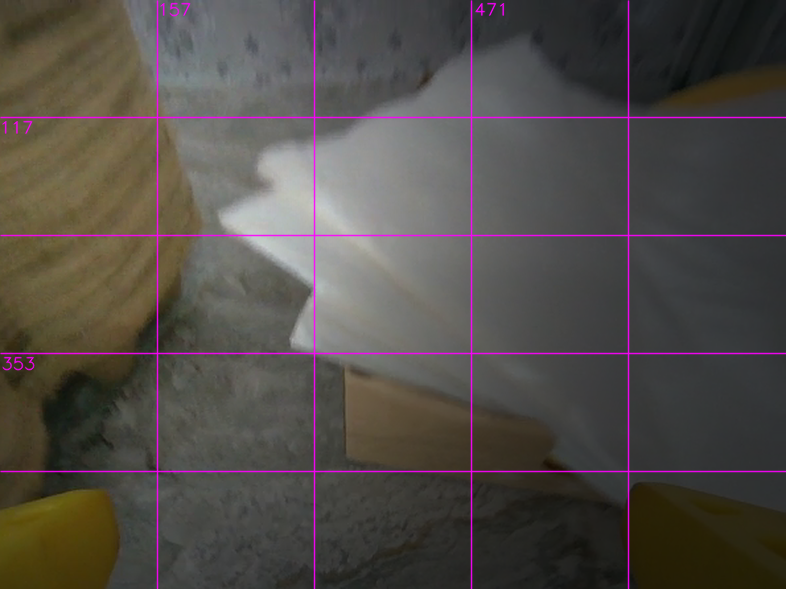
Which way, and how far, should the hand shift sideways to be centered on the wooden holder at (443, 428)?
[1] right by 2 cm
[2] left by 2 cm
1
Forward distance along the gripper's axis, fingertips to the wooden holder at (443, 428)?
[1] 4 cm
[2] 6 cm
2
